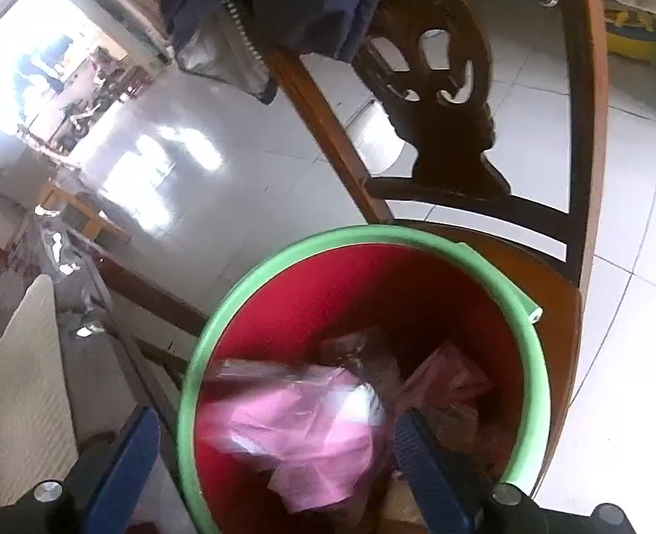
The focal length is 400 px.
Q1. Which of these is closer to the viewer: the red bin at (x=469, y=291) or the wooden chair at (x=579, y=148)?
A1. red bin

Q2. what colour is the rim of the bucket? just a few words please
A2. light green

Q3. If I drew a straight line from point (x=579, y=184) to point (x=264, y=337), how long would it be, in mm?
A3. 335

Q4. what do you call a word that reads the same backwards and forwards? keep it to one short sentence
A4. it's called a palindrome.

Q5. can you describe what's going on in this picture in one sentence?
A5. a gripper is reaching over a round container with plastic-wrapped items inside, next to a carved wooden seat on a shiny tiled floor.

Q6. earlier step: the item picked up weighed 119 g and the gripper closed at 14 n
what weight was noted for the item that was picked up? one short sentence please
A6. the item was noted as weighing 119 g.

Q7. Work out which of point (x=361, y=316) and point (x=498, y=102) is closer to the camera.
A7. point (x=361, y=316)

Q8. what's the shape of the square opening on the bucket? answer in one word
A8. round

